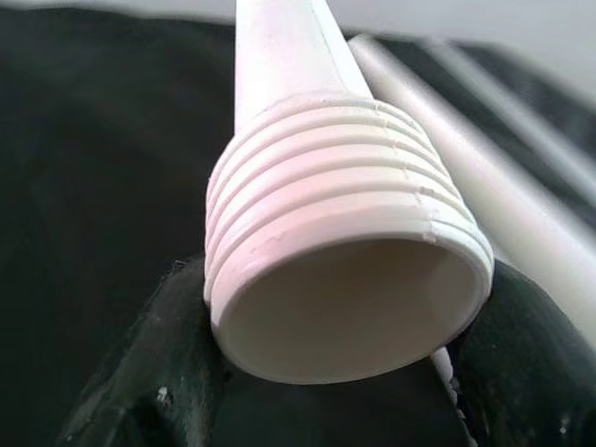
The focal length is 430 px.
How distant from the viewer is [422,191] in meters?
0.060

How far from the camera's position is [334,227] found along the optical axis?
56mm

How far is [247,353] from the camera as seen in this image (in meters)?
0.073

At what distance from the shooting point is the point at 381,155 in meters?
0.063

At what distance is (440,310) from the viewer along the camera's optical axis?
0.071 m

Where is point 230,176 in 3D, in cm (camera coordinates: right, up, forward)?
(-1.1, 0.8, 7.3)

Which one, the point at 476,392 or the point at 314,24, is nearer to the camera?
the point at 476,392

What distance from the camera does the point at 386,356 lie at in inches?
3.08

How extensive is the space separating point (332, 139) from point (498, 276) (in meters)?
0.036

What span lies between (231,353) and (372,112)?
0.152ft

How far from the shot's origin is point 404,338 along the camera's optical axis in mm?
76

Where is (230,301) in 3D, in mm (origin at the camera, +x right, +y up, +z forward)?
(-10, -12, 64)

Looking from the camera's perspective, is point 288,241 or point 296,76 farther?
point 296,76

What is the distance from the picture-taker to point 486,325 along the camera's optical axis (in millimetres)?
68

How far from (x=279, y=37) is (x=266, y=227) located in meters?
0.073

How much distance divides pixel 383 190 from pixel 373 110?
1.9 cm

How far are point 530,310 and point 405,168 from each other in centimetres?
2.9

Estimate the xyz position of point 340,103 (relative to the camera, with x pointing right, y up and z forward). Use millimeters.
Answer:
(7, 20, 70)

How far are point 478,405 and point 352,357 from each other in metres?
0.023

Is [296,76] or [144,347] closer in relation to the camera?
[144,347]

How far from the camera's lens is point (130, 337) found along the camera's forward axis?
0.063m
